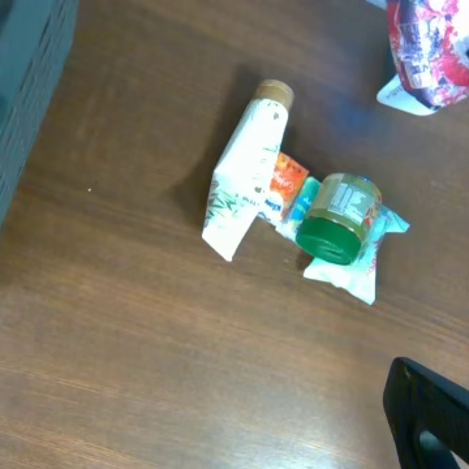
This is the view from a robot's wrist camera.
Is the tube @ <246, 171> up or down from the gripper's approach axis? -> Down.
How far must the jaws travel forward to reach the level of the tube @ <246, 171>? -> Approx. 39 centimetres.
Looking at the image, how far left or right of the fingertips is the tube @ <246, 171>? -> Right by 7 centimetres.
